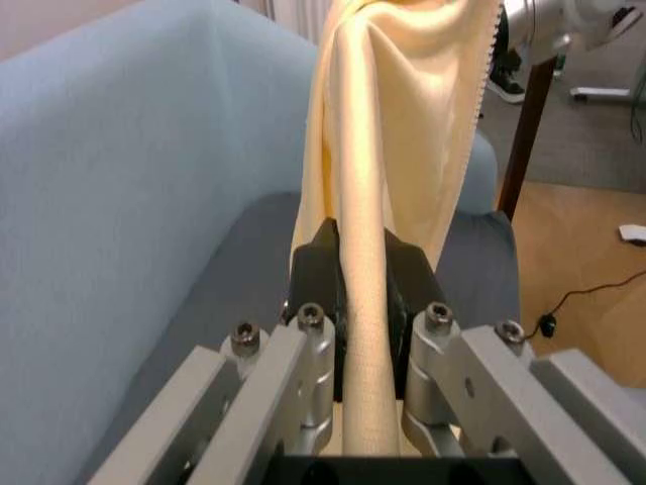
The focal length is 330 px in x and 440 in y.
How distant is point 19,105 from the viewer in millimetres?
416

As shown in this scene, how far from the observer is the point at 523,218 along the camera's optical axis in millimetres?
1300

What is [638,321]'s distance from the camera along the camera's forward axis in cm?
99.4

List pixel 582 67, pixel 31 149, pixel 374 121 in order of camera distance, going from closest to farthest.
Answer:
pixel 374 121
pixel 31 149
pixel 582 67

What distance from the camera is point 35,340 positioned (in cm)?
43.6

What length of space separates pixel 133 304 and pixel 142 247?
0.078 m

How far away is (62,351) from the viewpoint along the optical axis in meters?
0.468

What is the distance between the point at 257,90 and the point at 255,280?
32.0 cm

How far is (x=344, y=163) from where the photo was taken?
12.9 centimetres

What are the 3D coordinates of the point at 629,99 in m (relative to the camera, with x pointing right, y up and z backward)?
(1.659, 0.582, -1.723)

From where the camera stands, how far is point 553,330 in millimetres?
988

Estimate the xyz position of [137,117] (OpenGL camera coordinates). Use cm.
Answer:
(-30.9, 16.3, -55.4)

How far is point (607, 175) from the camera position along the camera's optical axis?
140.2cm

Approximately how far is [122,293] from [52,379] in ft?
0.429

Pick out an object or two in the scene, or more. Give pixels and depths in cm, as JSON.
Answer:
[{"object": "dark post", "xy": [525, 140], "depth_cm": 85.4}]

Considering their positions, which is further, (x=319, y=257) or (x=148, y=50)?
(x=148, y=50)

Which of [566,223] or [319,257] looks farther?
[566,223]

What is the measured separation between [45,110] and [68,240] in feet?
0.442
